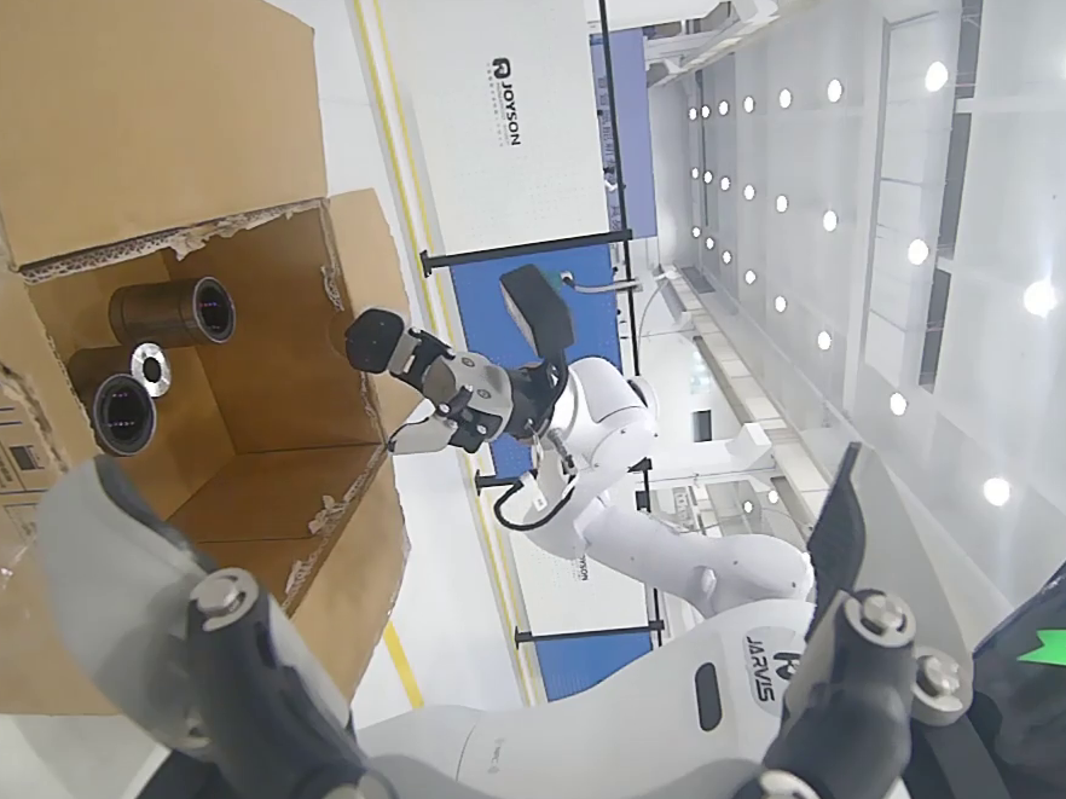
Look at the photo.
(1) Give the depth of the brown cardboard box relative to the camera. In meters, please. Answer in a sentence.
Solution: The z-distance from the camera to the brown cardboard box is 0.245m.
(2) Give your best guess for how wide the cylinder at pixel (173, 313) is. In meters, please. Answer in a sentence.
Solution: The cylinder at pixel (173, 313) is roughly 0.048m across.
